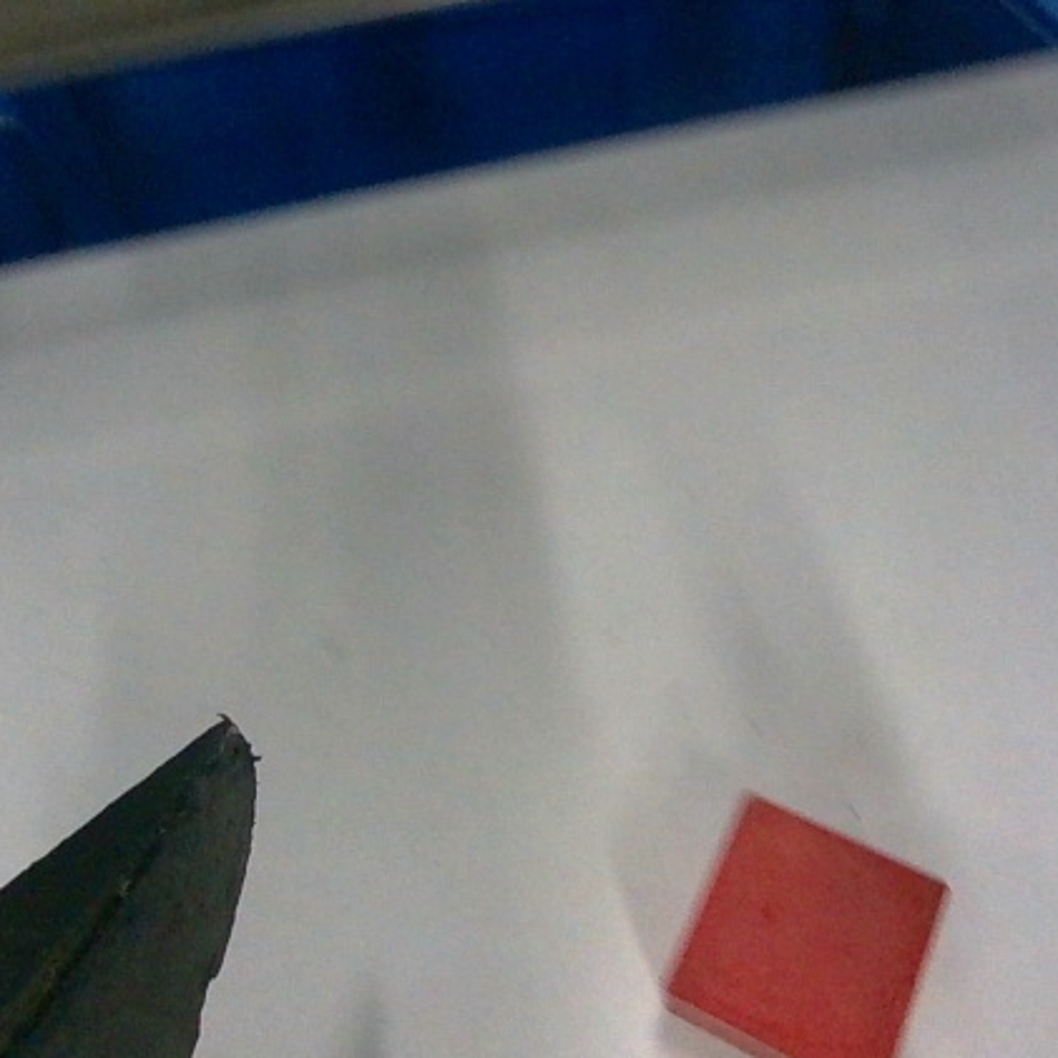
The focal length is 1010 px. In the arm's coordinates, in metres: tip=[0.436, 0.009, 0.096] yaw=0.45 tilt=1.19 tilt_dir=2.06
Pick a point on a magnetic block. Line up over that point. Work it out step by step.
Magnetic block: pixel (800, 961)
Spot straight below the gripper: (684, 998)
Offset right in the picture ≈ 0.020 m
Offset up in the picture ≈ 0.005 m
Picture right, in the arm's axes = (cos(yaw), sin(yaw)) = (cos(0.45), sin(0.45)) = (0.900, 0.435)
Picture up, in the arm's axes = (-sin(yaw), cos(yaw)) = (-0.435, 0.900)
Move = offset right × picture right + offset up × picture up = 0.020 × (0.900, 0.435) + 0.005 × (-0.435, 0.900) = (0.016, 0.013) m
Target = tip + move = (0.436, 0.009) + (0.016, 0.013) = (0.452, 0.022) m
Length of the move = √(0.016² + 0.013²) = 0.021 m
Already lined up (within 0.02 m)? 0.021 ≥ 0.02, so no
